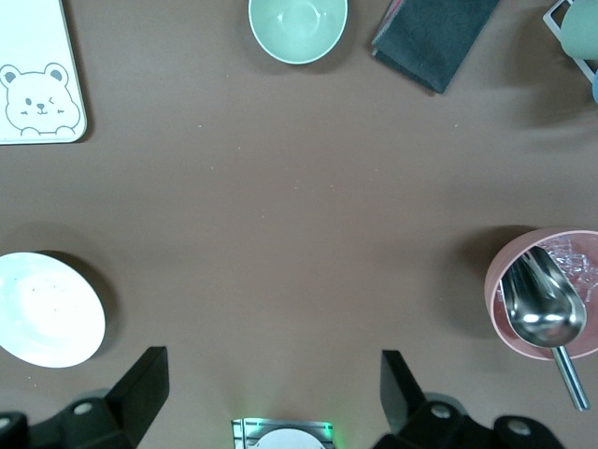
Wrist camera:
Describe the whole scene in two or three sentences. A camera looks down on a plain grey-brown surface with household items around its edges and an empty middle. A white board with a bear drawing, a mint green bowl and a dark cloth sit along the top, while a white dish is on the left and a pink container with a shiny metal utensil is on the right. Two black gripper fingers reach in from the bottom.
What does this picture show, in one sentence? It is a robot gripper's view of a grey-brown tabletop with a white dish, a green bowl, a dark folded cloth, a bear-printed board and a pink container holding a metal utensil.
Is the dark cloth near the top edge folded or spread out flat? Folded
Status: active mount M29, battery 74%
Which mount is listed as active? M29
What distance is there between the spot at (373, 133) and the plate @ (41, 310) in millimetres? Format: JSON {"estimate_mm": 656}
